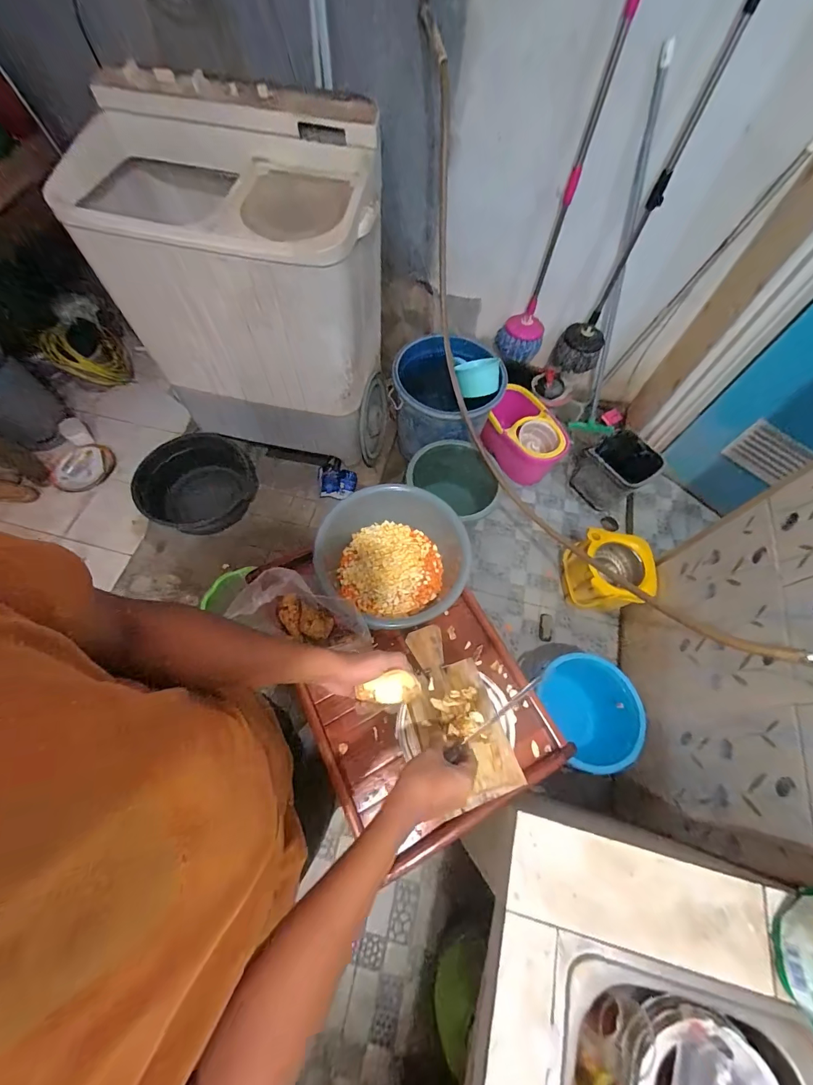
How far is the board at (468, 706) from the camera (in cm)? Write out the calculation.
Endpoints: (431, 624), (473, 809)
True size ≈ 29.1 cm
Size in the image = √((473 - 431)² + (809 - 624)²) = 190 px
Focal length ≈ 390 px
Depth = focal length · true size / size in the image = 390 · 29.1 / 190 = 59.7 cm
